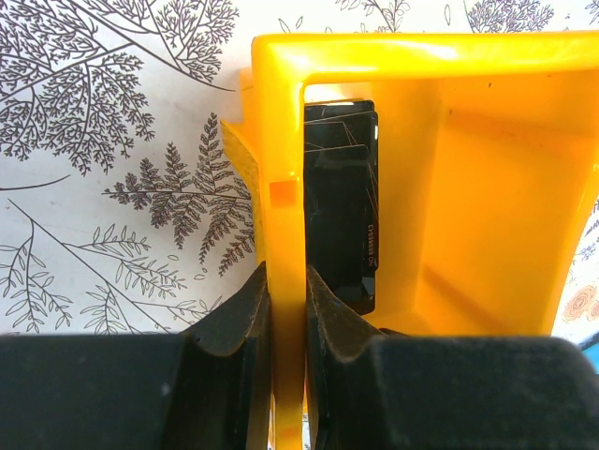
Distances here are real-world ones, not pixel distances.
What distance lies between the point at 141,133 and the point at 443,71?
110 millimetres

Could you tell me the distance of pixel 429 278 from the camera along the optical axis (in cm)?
21.5

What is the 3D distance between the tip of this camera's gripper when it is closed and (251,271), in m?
0.04

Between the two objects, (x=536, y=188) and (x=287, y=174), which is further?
(x=536, y=188)

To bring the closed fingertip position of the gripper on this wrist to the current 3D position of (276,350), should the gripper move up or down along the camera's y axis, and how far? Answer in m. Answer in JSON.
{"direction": "down", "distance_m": 0.018}

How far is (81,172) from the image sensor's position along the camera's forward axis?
0.14m

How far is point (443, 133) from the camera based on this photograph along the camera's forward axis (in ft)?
0.60

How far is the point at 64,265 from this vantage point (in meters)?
0.15

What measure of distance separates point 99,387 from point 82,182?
132mm

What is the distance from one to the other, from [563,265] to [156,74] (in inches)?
6.76

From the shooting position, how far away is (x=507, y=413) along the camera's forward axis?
0.03 metres

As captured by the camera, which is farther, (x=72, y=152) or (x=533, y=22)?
(x=533, y=22)

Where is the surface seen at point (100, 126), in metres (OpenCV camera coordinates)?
(-0.072, -0.038, 0.136)

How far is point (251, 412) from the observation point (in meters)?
0.06

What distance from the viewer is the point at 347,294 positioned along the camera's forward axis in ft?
0.64

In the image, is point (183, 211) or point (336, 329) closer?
point (336, 329)

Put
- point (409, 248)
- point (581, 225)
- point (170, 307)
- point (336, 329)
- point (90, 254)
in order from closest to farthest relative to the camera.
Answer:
point (336, 329) → point (581, 225) → point (90, 254) → point (170, 307) → point (409, 248)

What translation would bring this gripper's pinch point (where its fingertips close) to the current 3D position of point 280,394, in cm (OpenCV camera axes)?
(-0.2, 3.5, -3.2)

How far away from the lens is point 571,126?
125 mm

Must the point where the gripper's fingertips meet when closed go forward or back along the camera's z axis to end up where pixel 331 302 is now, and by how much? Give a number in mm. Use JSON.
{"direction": "back", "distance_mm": 48}

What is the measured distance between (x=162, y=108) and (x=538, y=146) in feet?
0.47

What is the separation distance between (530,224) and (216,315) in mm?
130

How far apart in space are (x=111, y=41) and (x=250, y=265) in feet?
0.36

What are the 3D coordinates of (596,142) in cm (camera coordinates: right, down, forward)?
(10.0, -2.8, 11.9)

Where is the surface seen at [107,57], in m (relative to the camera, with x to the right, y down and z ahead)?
(-0.066, -0.060, 0.129)

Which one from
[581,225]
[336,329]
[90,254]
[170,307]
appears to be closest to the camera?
[336,329]

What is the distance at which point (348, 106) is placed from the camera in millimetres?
158
